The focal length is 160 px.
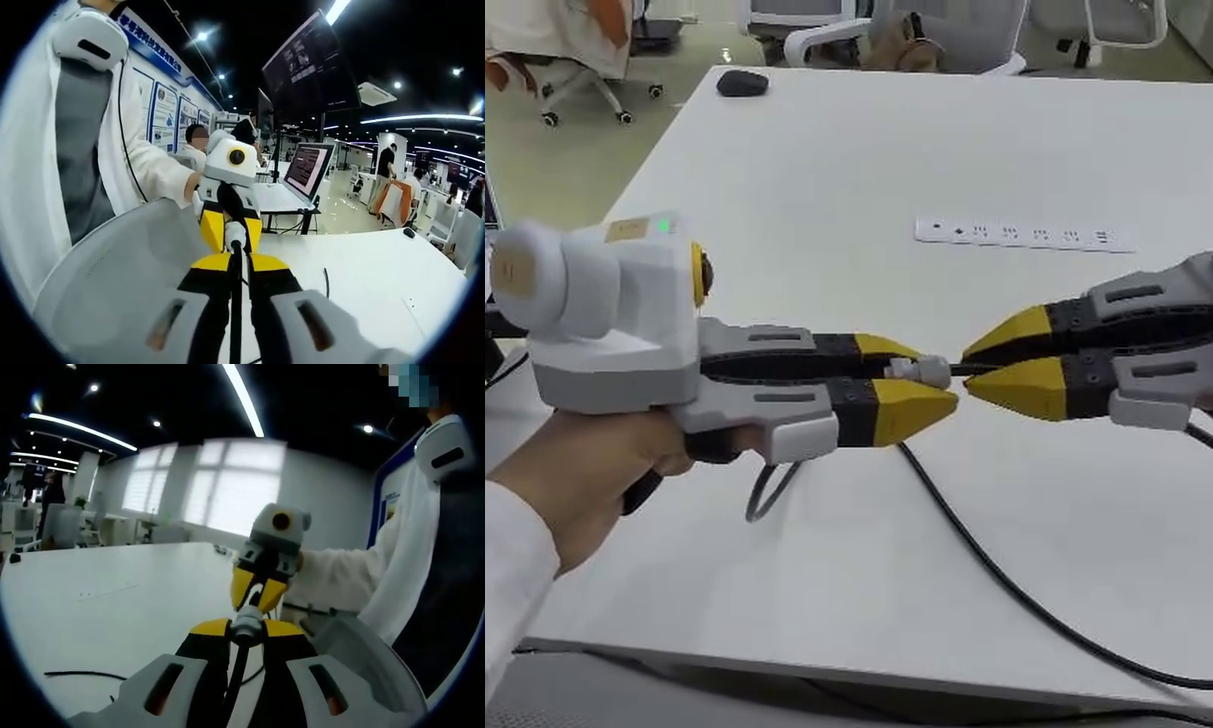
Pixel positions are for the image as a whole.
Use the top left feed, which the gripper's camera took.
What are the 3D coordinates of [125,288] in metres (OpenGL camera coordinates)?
(-0.186, -0.169, -0.162)

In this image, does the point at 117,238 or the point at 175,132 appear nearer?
the point at 117,238

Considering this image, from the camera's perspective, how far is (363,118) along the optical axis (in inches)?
142.20

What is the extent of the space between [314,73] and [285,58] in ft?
0.65

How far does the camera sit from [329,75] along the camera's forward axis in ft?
1.20

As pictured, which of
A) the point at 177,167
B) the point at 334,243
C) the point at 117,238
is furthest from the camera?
the point at 334,243

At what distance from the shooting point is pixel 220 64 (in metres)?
2.59

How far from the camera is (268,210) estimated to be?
516mm

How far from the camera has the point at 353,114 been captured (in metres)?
3.77

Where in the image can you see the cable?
[236,303]

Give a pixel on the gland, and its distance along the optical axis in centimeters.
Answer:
(234, 234), 14.6 centimeters

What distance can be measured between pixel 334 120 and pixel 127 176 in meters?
5.47

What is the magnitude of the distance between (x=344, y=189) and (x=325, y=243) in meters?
4.81

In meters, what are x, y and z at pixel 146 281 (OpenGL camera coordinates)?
(-0.171, -0.176, -0.208)

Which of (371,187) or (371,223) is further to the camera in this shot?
(371,187)

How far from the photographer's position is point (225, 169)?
0.23 metres

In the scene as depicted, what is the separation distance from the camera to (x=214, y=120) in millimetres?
4170

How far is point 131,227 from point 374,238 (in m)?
0.90

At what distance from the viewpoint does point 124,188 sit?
24.5cm
